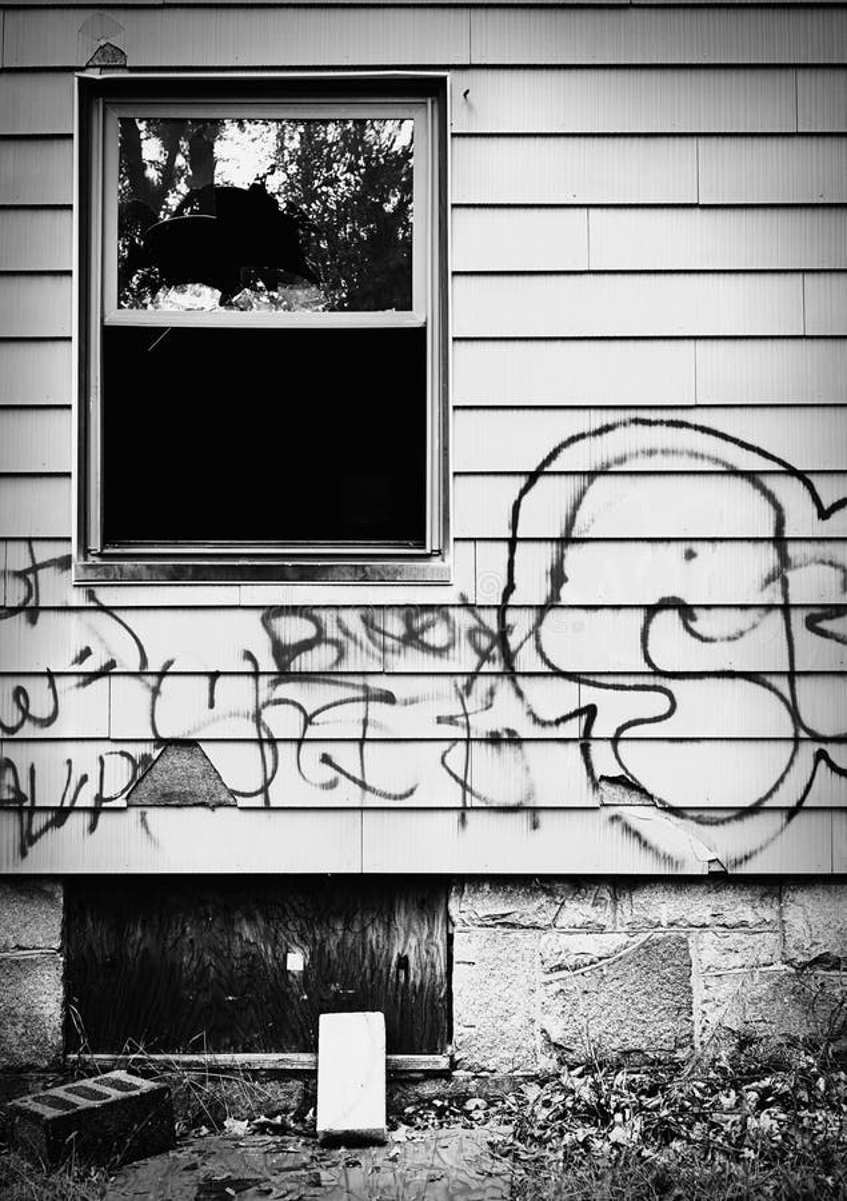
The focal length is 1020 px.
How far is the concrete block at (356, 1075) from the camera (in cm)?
306.2
